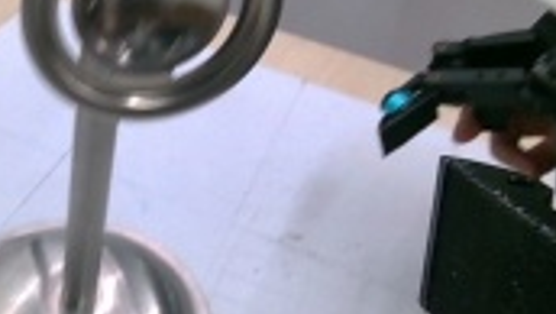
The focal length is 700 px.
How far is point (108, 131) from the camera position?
28.8 centimetres

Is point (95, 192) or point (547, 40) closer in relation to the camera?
point (95, 192)

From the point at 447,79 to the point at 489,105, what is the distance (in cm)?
2.8

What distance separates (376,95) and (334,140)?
0.366ft

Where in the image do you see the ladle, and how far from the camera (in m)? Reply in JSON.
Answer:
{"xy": [153, 4], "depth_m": 0.187}

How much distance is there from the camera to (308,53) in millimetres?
685

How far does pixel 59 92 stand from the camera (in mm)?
197

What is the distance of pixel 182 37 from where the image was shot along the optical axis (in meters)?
0.195

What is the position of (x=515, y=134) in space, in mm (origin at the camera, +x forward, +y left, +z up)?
(441, -132, 13)

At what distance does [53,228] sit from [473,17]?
7.105 ft

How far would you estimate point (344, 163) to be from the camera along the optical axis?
1.778ft

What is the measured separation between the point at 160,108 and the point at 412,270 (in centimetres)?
30.4

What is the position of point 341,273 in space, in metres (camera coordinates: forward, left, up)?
(0.455, -0.036, -0.073)

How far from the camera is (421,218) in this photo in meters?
0.516

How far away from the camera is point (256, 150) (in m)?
0.530

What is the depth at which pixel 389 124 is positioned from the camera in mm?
411

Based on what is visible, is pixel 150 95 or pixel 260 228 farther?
pixel 260 228

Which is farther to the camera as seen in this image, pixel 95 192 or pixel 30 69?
pixel 30 69
